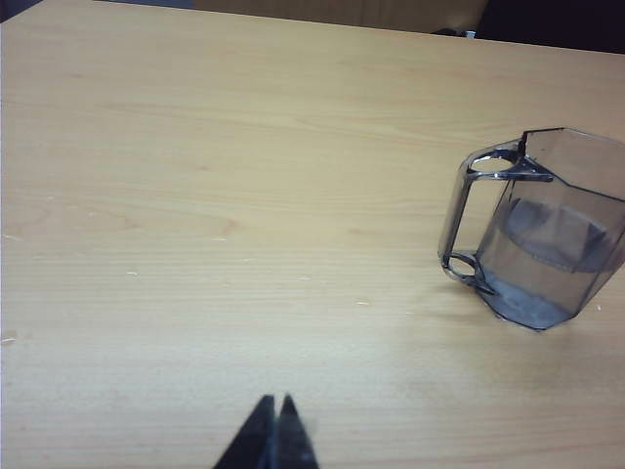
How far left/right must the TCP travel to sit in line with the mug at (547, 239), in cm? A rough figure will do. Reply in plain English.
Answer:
Probably 13 cm to the right.
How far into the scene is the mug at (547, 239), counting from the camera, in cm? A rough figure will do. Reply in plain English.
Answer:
Depth: 24 cm.
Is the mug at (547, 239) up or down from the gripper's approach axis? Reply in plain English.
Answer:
Move down.
